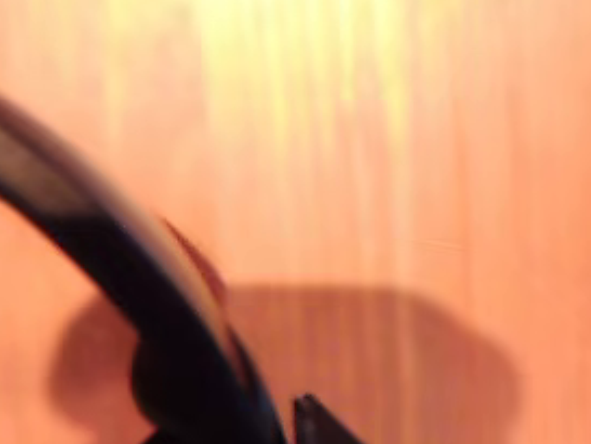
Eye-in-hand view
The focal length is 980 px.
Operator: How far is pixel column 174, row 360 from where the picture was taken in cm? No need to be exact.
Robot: Pixel column 174, row 360 lies at roughly 10 centimetres from the camera.
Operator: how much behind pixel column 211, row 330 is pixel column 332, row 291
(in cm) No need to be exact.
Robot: The depth of pixel column 332, row 291 exceeds that of pixel column 211, row 330 by 9 centimetres.
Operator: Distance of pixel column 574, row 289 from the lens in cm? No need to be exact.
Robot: Pixel column 574, row 289 appears at a camera distance of 19 centimetres.
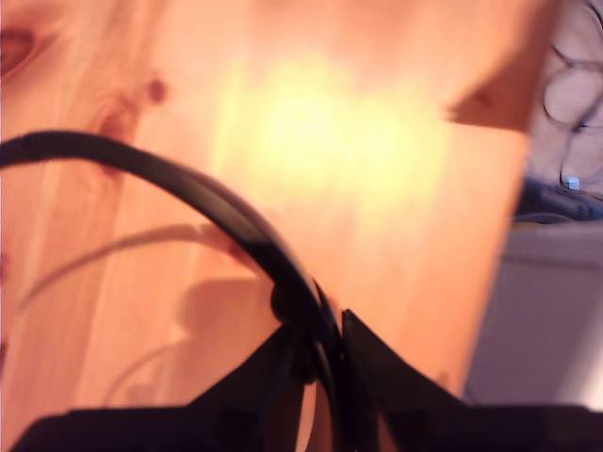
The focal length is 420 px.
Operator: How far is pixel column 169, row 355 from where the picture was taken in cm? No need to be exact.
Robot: Pixel column 169, row 355 lies at roughly 25 centimetres from the camera.
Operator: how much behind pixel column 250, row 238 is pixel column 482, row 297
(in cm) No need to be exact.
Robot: The depth of pixel column 482, row 297 exceeds that of pixel column 250, row 238 by 16 centimetres.
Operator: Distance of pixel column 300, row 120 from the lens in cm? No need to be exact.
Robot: Pixel column 300, row 120 appears at a camera distance of 24 centimetres.
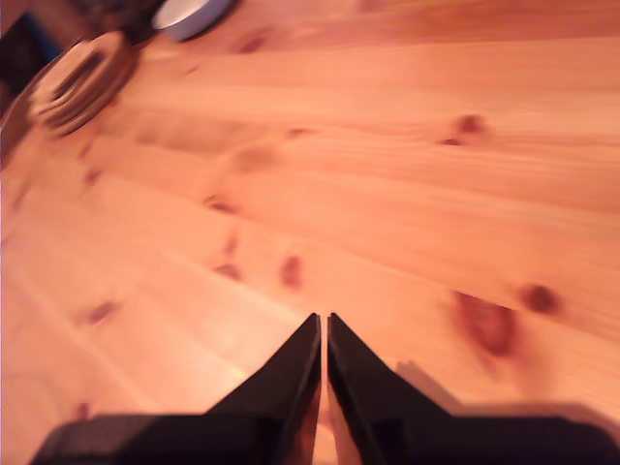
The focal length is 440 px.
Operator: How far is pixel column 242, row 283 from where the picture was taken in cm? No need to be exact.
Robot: Pixel column 242, row 283 lies at roughly 31 centimetres from the camera.
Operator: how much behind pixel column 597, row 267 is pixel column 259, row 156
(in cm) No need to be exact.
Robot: The depth of pixel column 259, row 156 exceeds that of pixel column 597, row 267 by 19 centimetres.
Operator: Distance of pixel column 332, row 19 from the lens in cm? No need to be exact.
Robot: Pixel column 332, row 19 appears at a camera distance of 46 centimetres.
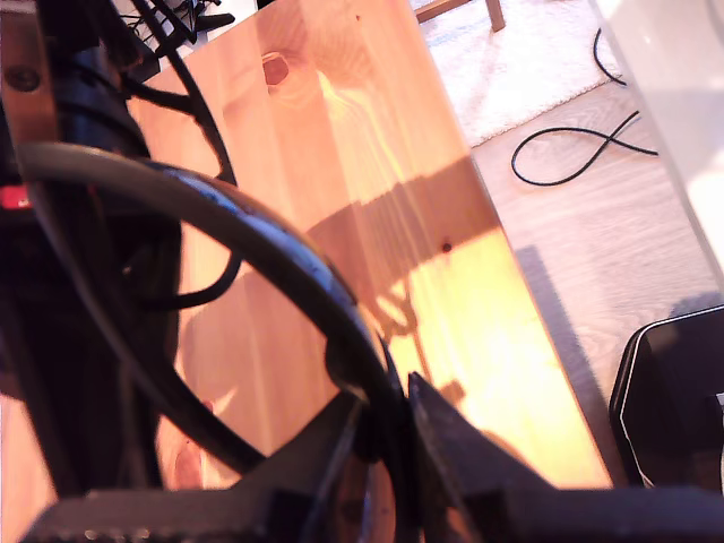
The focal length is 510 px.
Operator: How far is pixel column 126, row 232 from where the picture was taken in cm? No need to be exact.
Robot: Pixel column 126, row 232 lies at roughly 13 centimetres from the camera.
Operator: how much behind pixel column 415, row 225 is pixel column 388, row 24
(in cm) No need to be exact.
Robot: The depth of pixel column 388, row 24 exceeds that of pixel column 415, row 225 by 8 centimetres.
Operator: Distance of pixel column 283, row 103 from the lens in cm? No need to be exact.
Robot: Pixel column 283, row 103 appears at a camera distance of 41 centimetres.
